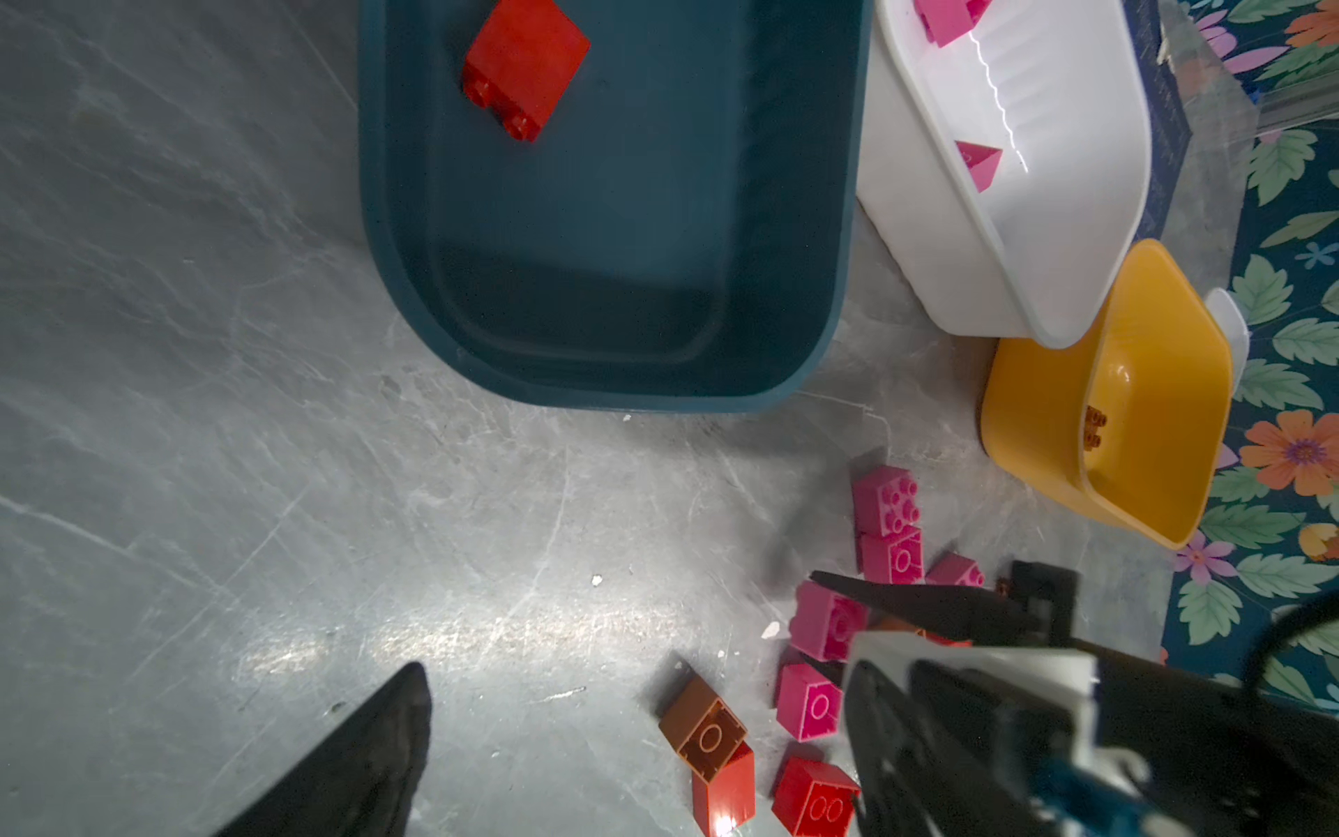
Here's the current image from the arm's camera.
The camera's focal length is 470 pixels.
Input: which way does the red lego near column 527, row 54 need to move to get to the small pink lego near column 830, row 617? left or right?
Output: right
Input: With the white container near column 1034, row 111 as the goal, is the required motion of the red lego near column 527, row 54 to the left or to the right in the image?
Output: right
Input: On the screen, which way vertically is the red lego near column 527, row 54 from the small pink lego near column 830, row 617? Up or down?
Output: up
Input: To place the red lego near column 527, row 54 at the pink brick near column 886, row 489, which direction across the image would it travel, left or right?
Output: right
Input: Does the red lego near column 527, row 54 lie farther from the camera than the pink brick near column 886, row 489, or closer to it?
Output: closer
Input: Would carrying the white container near column 1034, row 111 to the red lego near column 527, row 54 move it farther from the camera or closer to the camera?
Output: closer
